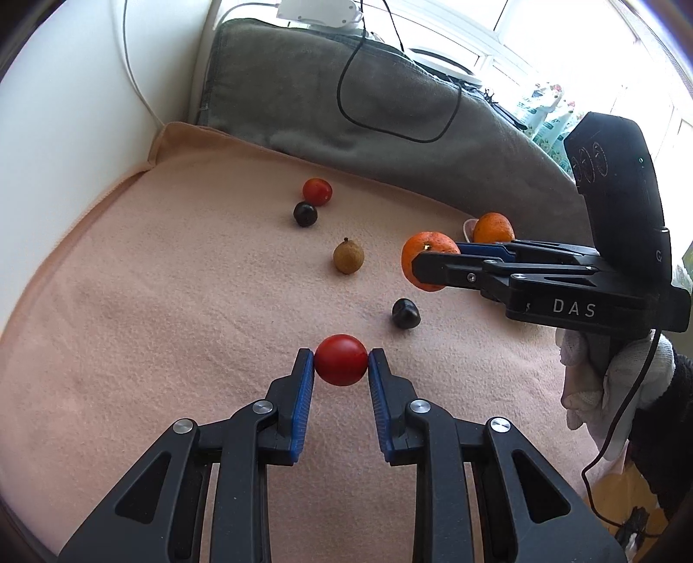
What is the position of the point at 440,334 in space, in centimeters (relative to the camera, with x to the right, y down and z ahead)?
(8.5, 4.0, 21.6)

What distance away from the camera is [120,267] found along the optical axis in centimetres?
14.9

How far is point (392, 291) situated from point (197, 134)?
0.303 meters

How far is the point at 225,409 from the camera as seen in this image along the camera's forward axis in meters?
0.122

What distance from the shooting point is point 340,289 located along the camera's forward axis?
21.4cm

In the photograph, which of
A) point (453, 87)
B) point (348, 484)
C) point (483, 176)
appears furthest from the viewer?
point (483, 176)

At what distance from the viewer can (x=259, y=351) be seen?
0.503ft

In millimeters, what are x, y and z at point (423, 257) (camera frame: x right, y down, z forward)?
(47, -18, 149)

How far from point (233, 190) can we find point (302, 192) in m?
0.080

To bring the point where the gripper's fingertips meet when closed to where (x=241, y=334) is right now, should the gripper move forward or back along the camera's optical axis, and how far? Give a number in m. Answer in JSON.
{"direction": "forward", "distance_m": 0.025}

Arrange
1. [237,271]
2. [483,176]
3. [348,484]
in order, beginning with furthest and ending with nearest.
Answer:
[483,176], [237,271], [348,484]

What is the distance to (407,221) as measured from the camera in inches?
13.00

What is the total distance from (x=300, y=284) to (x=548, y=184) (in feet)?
1.486

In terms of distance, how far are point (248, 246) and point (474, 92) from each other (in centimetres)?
53.1

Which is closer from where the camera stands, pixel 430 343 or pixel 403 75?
pixel 430 343

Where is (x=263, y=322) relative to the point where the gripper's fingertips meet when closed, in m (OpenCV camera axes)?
(-0.051, -0.012, 0.037)

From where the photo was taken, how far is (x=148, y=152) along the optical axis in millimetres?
232

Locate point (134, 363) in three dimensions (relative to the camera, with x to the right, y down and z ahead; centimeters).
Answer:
(-12.0, 4.4, 11.5)

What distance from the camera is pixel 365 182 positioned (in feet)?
1.154

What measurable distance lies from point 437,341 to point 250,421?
17.4cm

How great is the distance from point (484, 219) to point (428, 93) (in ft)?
0.594

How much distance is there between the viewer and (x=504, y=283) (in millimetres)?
102

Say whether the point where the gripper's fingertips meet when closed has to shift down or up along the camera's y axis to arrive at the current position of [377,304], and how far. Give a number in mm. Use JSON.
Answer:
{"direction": "up", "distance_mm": 21}

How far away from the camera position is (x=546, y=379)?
216 millimetres

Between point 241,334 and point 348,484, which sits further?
point 241,334

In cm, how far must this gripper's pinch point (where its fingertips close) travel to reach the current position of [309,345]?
4.3

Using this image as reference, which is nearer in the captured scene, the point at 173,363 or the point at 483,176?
the point at 173,363
